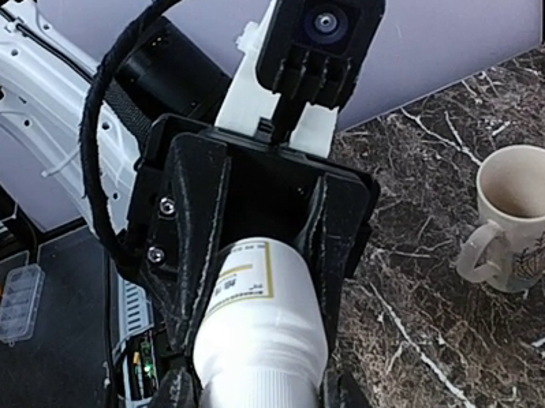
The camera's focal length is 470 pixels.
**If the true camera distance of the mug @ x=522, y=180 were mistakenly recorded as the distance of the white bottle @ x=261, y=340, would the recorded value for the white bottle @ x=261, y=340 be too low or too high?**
too high

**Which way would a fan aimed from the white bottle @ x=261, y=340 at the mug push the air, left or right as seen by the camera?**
right

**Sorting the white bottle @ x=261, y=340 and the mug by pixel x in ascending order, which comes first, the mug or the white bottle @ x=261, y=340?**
the white bottle

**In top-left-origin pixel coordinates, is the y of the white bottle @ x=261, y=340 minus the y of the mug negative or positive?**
positive

